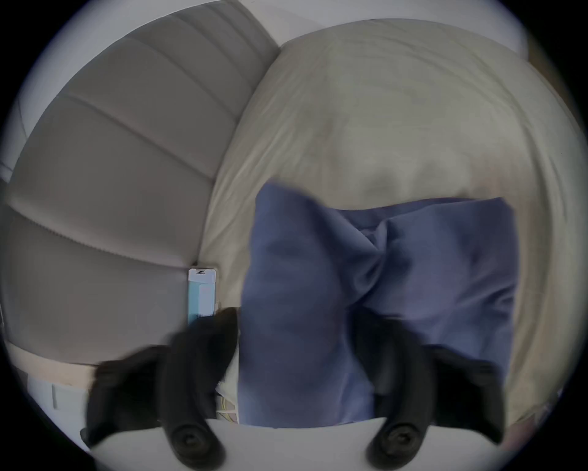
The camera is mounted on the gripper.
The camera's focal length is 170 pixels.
The picture puts the spot at pixel column 148, row 243 at a depth of 19 centimeters.
The range offset of the spot at pixel column 224, row 171 beyond the shirt seen at column 381, row 281 is 16 centimeters.
The camera sees the spot at pixel column 163, row 153 at a depth of 19 centimeters.
The range from the camera to the spot at pixel column 348, row 110 is 19 centimeters.
Of the spot at pixel column 292, row 82 and the spot at pixel column 405, row 208, the lower depth value goes to the spot at pixel column 405, row 208.
Looking through the camera, the spot at pixel column 218, row 202 is about 27 centimeters away.
